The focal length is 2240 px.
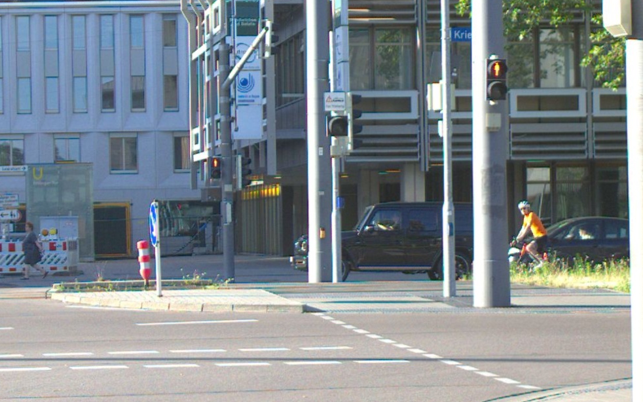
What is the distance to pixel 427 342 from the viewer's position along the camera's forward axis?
23954 mm

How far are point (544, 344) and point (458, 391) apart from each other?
18.0 feet

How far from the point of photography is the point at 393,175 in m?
74.9

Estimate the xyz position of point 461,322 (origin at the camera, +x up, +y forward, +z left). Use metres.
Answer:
(-1.44, 26.80, -1.67)

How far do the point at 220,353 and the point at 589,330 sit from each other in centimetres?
512

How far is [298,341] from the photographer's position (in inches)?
957

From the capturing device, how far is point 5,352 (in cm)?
2284

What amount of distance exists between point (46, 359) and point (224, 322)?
17.2ft

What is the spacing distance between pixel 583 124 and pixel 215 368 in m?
47.2

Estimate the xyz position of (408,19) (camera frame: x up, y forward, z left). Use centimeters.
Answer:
(528, 6590, -255)

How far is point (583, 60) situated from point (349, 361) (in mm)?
47659

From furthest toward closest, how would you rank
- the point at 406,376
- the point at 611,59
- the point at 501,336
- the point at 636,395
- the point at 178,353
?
the point at 611,59 → the point at 501,336 → the point at 178,353 → the point at 406,376 → the point at 636,395

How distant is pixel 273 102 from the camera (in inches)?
2638

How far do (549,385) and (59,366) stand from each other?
4.67m

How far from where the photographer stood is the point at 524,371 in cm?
2052

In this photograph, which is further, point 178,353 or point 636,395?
point 178,353

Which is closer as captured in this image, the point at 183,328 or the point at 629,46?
the point at 183,328

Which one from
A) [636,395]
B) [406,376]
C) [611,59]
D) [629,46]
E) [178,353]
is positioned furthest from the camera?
[629,46]

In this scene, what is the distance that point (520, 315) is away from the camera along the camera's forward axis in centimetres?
2787

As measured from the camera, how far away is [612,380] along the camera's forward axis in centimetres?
1960

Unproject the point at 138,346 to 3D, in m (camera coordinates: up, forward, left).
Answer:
(-1.53, 23.56, 1.92)

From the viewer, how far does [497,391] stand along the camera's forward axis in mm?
18256

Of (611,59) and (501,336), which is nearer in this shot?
(501,336)
